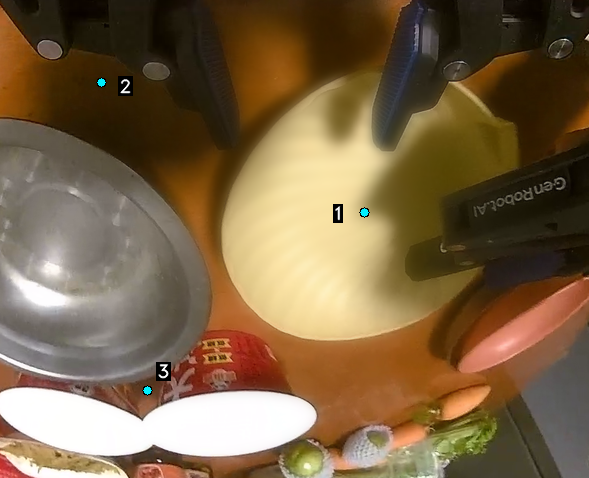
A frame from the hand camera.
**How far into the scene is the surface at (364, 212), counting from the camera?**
approximately 17.4 cm

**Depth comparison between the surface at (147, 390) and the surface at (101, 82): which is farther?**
the surface at (147, 390)

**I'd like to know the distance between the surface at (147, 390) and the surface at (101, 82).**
approximately 23.0 cm

